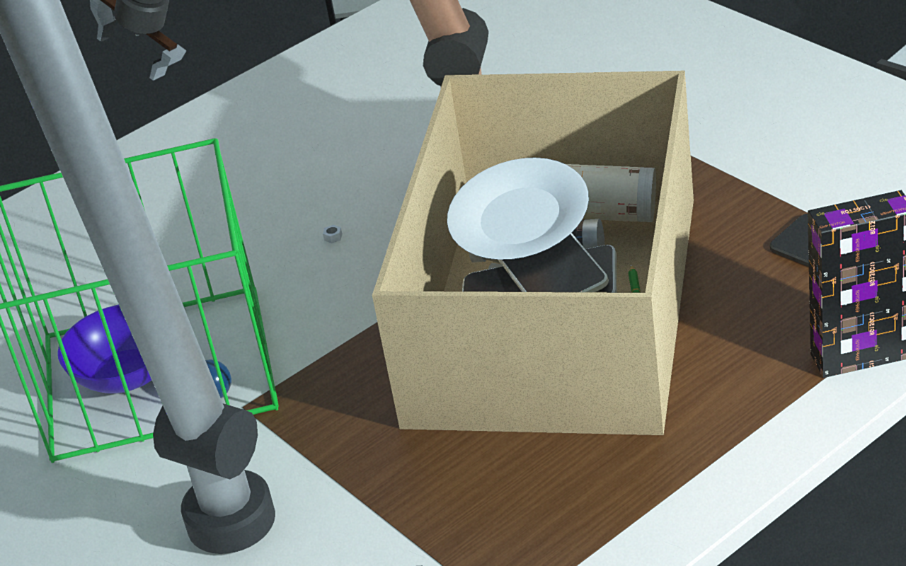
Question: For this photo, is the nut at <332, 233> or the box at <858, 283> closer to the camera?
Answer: the box

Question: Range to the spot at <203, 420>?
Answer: about 1.62 m

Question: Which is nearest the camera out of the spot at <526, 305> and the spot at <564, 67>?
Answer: the spot at <526, 305>

